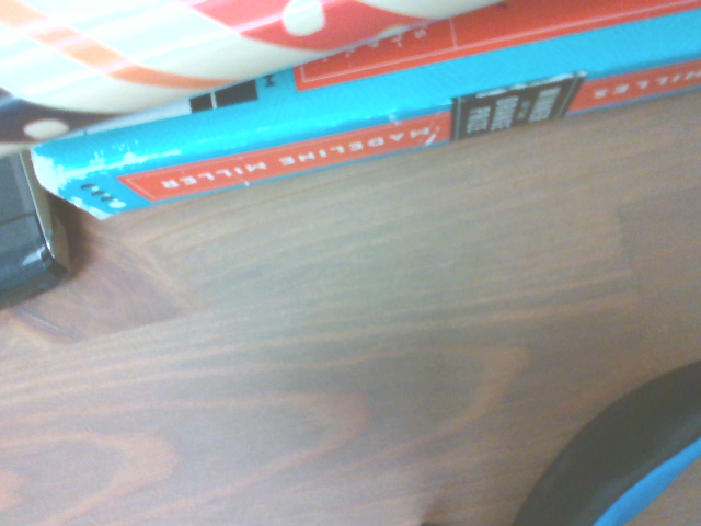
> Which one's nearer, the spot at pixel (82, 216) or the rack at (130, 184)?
I can't find the rack in this picture.
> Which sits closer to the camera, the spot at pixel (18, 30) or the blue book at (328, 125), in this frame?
The spot at pixel (18, 30)
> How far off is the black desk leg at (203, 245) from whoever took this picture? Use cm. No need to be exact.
There isn't a black desk leg in this view.
